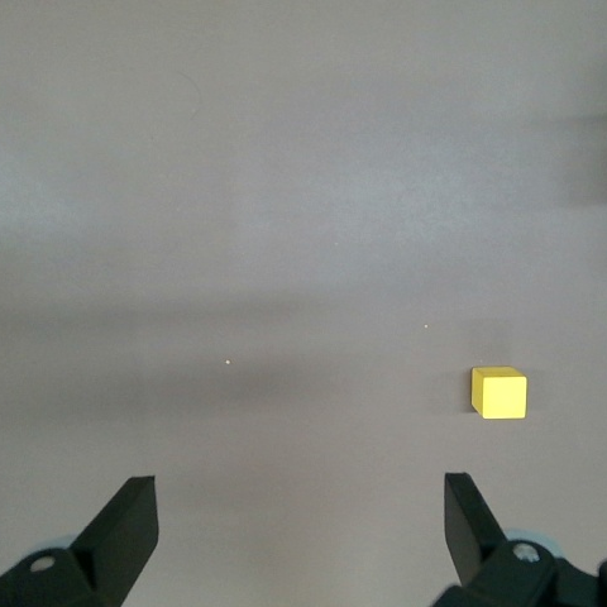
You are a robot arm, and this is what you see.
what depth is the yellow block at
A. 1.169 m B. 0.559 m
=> B
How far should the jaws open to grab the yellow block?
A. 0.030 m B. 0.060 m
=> B
